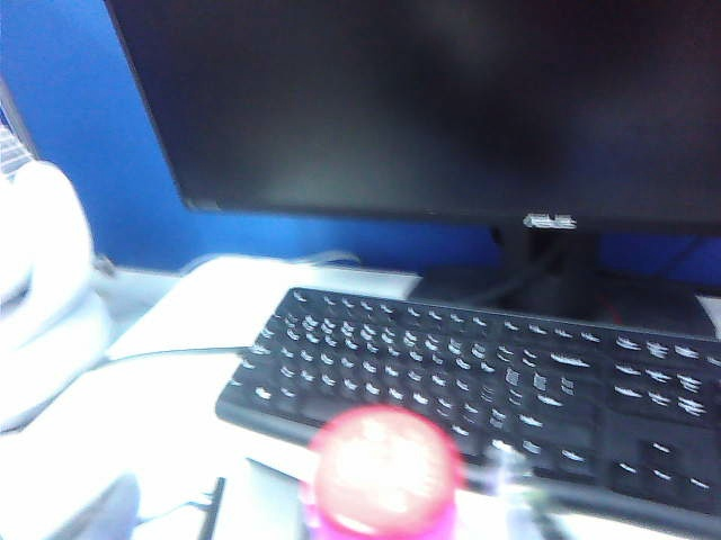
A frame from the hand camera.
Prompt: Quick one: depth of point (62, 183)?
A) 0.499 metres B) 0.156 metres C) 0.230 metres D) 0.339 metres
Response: A) 0.499 metres

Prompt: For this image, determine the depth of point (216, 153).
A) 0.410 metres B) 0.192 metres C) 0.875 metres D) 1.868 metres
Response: A) 0.410 metres

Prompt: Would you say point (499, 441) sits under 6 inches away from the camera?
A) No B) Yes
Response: A) No

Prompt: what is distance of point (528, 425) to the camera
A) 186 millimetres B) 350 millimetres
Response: B) 350 millimetres

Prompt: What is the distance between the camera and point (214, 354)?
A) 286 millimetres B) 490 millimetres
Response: B) 490 millimetres

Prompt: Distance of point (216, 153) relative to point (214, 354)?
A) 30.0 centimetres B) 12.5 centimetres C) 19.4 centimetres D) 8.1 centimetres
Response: C) 19.4 centimetres

